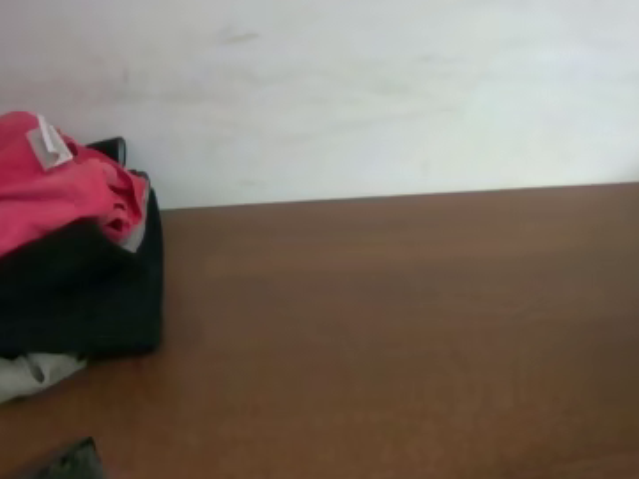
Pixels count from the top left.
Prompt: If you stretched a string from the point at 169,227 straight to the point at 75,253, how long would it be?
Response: 0.185 m.

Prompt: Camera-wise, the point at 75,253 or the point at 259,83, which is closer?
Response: The point at 75,253.

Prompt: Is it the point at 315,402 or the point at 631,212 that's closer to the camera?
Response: The point at 315,402.

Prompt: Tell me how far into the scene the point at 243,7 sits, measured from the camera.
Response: 0.549 m.

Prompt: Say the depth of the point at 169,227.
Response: 0.592 m.

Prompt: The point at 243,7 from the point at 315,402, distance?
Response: 0.376 m.

